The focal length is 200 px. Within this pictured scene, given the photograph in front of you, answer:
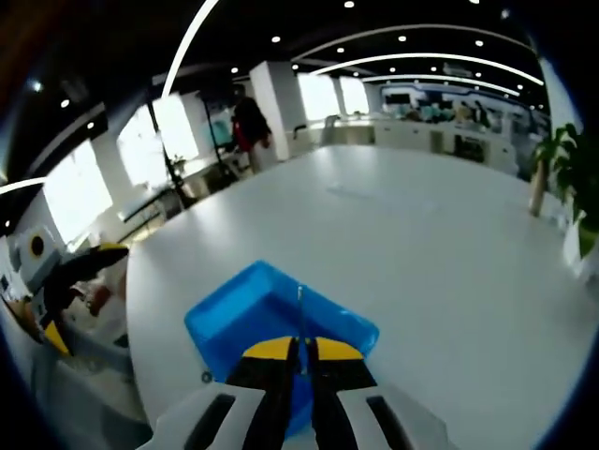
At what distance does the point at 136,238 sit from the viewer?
8.965 ft

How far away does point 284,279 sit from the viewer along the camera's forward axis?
8.81 inches

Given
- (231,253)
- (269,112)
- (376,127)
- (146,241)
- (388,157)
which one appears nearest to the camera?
(231,253)

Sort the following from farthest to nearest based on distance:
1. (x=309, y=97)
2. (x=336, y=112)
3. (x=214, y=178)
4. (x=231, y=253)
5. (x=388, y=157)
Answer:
(x=336, y=112)
(x=309, y=97)
(x=214, y=178)
(x=388, y=157)
(x=231, y=253)

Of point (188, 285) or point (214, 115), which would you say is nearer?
point (188, 285)

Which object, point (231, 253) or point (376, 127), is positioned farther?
point (376, 127)

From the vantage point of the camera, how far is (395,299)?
0.725ft

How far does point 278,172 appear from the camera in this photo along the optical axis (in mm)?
799

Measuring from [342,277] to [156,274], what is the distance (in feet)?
1.333

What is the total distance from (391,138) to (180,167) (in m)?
2.924

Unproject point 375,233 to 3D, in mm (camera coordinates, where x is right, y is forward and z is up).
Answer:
(130, 336, 12)

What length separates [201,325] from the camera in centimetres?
20.0

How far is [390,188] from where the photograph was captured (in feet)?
1.555

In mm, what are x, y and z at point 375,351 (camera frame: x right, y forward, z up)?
(77, 175, -115)

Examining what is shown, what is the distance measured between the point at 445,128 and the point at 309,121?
3057 millimetres

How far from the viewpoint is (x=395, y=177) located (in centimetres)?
53.6

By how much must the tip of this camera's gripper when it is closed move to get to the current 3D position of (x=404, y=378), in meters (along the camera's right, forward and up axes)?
(0.096, 0.015, -0.072)

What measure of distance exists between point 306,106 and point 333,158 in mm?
4101

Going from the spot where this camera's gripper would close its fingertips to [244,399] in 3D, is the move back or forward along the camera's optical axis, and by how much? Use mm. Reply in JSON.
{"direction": "back", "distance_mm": 79}

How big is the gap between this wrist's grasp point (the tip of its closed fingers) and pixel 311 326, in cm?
9.3

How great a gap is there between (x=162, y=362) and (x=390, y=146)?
277.8 cm

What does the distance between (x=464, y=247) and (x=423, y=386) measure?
238 mm

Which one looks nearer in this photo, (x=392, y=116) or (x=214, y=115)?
(x=214, y=115)

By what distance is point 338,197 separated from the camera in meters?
0.487

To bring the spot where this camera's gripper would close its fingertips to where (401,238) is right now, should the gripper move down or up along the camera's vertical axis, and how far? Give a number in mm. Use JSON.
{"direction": "up", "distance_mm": 65}

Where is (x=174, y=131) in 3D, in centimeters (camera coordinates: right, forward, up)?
(-250.4, 289.2, 213.4)

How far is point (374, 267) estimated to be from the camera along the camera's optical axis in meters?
0.273
